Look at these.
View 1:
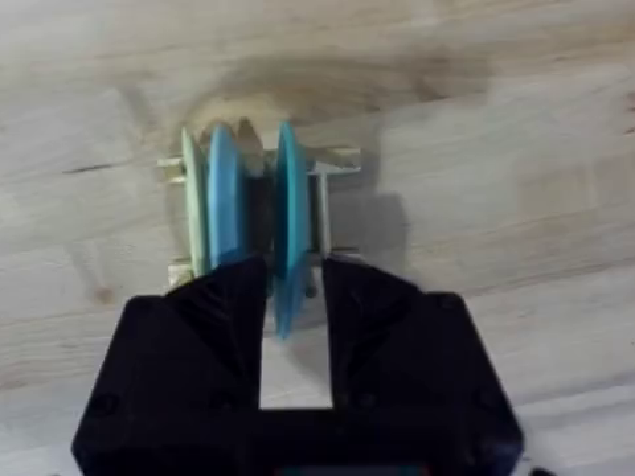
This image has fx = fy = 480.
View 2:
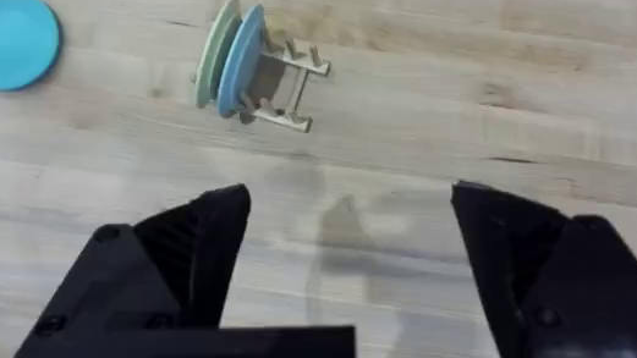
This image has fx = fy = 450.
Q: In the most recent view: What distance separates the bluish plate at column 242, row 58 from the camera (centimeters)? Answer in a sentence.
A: The camera is 40.1 centimetres from the bluish plate at column 242, row 58.
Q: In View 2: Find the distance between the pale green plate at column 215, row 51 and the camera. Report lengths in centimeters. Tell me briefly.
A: Roughly 40.1 centimetres from the viewpoint.
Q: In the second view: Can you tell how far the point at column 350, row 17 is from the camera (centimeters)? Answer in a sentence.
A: Its depth is about 50.6 centimetres.
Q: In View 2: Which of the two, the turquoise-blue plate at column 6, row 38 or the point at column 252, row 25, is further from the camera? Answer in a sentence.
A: That would be the turquoise-blue plate at column 6, row 38.
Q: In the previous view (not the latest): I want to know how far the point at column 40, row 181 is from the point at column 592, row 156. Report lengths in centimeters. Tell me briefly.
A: Around 36.5 centimetres, point to point.
